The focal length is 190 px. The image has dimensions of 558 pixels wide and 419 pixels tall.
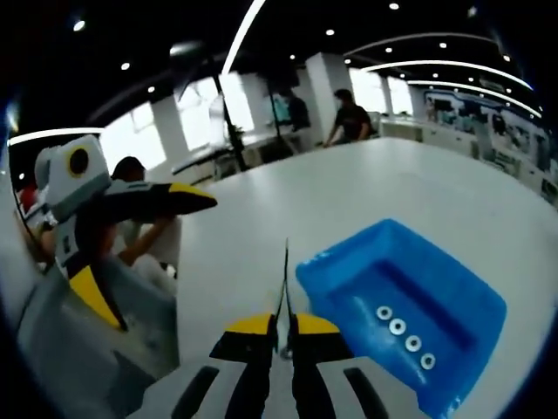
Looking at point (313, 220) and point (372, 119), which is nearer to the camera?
point (313, 220)

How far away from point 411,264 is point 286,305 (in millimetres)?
140

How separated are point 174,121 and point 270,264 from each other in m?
4.067

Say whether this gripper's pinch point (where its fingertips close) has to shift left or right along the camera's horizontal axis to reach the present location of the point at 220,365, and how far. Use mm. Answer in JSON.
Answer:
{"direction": "left", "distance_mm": 26}

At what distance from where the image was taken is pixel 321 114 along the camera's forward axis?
124.66 inches

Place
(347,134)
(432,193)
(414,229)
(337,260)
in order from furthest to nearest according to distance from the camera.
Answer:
(347,134) > (432,193) > (414,229) > (337,260)

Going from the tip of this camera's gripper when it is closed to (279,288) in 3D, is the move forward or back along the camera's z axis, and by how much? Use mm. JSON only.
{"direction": "forward", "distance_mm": 78}

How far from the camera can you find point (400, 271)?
0.562 feet

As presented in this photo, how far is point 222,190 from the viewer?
0.570 m

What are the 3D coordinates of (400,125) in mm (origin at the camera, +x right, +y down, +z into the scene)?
(1854, -1519, 2121)

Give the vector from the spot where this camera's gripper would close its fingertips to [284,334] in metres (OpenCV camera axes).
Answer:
(-0.001, 0.042, 0.025)

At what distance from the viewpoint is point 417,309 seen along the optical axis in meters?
0.129

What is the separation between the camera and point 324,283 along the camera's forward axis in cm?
17.3

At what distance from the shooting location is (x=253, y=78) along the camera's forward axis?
9.883 ft

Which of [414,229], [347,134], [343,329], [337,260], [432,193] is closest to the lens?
[343,329]

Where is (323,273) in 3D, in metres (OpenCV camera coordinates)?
(0.040, 0.048, 0.167)

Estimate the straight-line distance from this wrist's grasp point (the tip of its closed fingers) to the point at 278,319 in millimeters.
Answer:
55

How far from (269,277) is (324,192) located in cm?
24.7

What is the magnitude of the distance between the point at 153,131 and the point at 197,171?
4.643ft

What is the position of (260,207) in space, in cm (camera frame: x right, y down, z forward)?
(-4.5, -3.4, 39.8)

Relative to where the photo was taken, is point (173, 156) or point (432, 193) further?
point (173, 156)

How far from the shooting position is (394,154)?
1.873ft

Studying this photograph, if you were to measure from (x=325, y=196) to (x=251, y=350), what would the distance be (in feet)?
1.143

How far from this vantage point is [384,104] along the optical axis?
12.033 feet

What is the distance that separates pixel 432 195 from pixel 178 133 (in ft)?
13.493

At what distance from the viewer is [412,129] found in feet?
6.611

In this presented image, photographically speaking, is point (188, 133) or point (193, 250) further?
point (188, 133)
